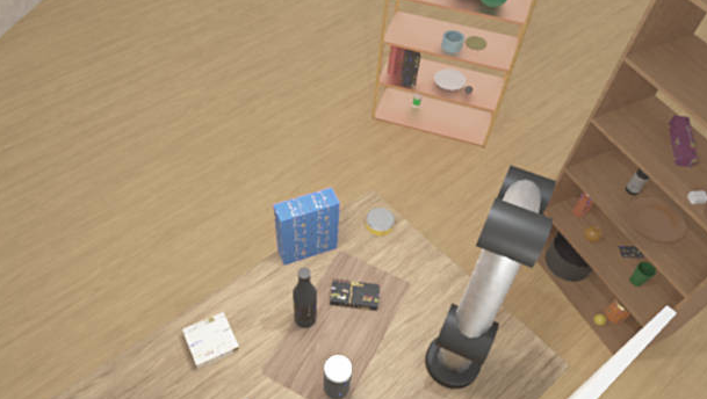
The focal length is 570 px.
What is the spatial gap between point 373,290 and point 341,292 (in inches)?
3.36

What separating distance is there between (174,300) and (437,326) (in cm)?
120.4

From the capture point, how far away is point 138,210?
8.236 ft

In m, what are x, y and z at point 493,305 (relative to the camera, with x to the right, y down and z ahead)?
(0.292, 0.223, 1.184)

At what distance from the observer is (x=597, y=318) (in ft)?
7.383

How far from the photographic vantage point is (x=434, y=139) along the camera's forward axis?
9.492 ft

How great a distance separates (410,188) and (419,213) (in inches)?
6.04

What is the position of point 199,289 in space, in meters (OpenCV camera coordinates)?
(-0.634, 0.370, 2.278)

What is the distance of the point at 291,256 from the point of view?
1.565 metres

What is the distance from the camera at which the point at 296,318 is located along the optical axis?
1.440 metres

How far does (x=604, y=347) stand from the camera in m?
2.227

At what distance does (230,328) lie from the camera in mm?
1423

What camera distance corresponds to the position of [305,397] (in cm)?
135.2

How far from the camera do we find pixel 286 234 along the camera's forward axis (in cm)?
147.3

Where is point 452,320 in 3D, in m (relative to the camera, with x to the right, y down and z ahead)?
(0.219, 0.271, 1.258)
